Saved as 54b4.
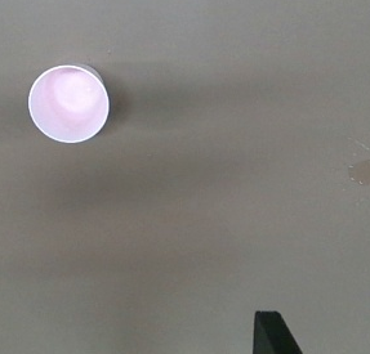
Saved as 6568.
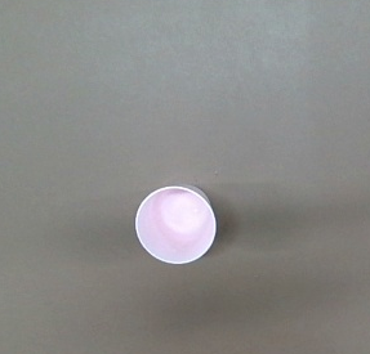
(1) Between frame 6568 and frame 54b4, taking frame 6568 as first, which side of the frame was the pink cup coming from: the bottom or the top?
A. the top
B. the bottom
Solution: B. the bottom
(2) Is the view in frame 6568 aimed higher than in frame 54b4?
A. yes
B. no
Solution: A. yes
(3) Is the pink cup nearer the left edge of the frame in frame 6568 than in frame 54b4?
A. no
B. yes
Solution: A. no
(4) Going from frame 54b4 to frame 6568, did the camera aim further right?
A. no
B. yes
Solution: A. no
